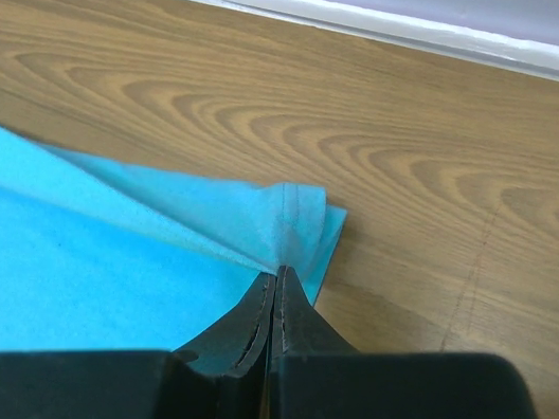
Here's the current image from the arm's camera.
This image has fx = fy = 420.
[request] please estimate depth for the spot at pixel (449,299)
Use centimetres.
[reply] It's 17.8 centimetres away.
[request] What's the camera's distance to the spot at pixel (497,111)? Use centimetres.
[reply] Roughly 19.5 centimetres from the viewpoint.
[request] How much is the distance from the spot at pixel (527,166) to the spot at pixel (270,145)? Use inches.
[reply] Roughly 4.8 inches in a straight line.
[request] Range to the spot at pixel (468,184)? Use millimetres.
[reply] Somewhere near 189 millimetres.
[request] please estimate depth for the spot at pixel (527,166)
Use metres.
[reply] 0.185 metres or so.
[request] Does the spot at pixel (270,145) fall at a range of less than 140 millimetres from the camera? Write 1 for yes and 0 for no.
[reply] 0
